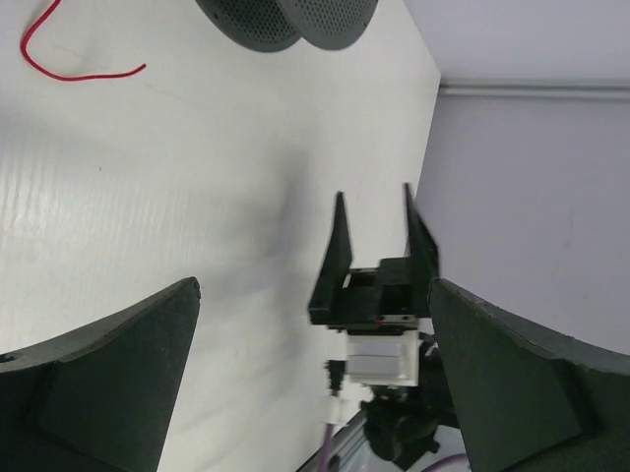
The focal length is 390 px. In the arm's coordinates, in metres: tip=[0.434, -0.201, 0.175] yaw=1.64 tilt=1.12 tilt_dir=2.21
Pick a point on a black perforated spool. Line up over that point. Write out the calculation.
Black perforated spool: pixel (254, 24)
Spot straight below the gripper: (83, 223)
Offset right in the picture ≈ 0.149 m
Offset up in the picture ≈ 0.118 m
Picture right, in the arm's axes = (cos(yaw), sin(yaw)) = (cos(1.64), sin(1.64)) = (-0.069, 0.998)
Picture up, in the arm's axes = (-sin(yaw), cos(yaw)) = (-0.998, -0.069)
Move = offset right · picture right + offset up · picture up = 0.149 · (-0.069, 0.998) + 0.118 · (-0.998, -0.069) = (-0.128, 0.141) m
Target = tip + move = (0.434, -0.201) + (-0.128, 0.141) = (0.306, -0.060) m
Distance to move = √((-0.128)² + 0.141²) = 0.190 m
Lined up before moving (within 0.02 m)? 0.190 ≥ 0.02, so no
